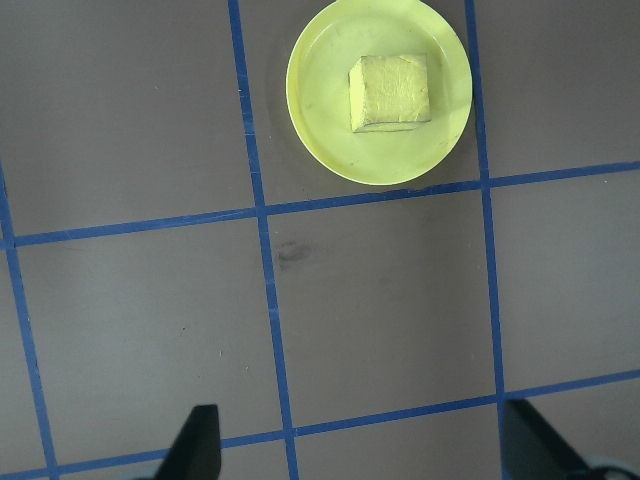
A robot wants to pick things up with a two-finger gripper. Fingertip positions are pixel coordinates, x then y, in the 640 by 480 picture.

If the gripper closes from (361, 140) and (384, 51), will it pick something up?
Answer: Yes

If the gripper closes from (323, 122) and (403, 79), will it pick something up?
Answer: No

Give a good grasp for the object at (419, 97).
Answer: [[379, 54], [396, 137]]

